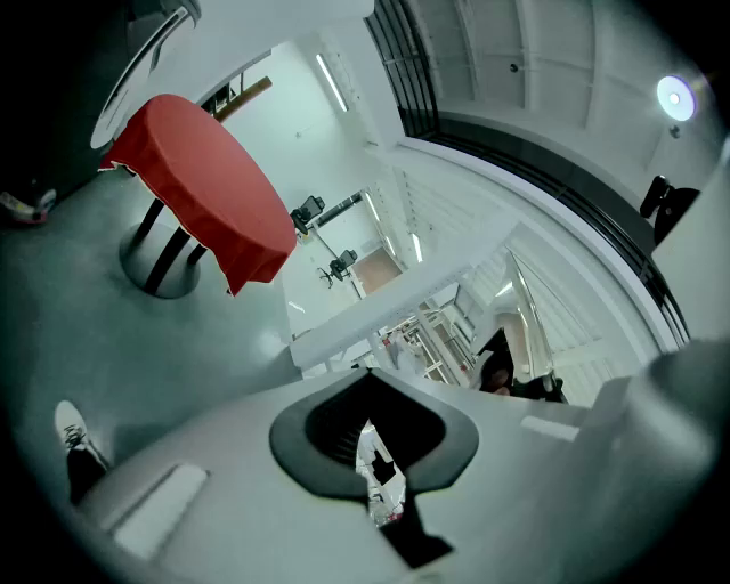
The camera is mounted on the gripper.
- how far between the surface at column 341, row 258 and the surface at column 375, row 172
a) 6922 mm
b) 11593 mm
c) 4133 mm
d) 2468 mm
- d
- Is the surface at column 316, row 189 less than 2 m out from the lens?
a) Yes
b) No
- b
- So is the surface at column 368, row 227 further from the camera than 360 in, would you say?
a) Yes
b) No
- b
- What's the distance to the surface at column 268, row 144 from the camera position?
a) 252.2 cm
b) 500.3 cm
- a
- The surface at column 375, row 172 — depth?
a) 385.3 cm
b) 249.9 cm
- a
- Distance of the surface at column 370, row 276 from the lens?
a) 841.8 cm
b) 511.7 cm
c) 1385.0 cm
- b
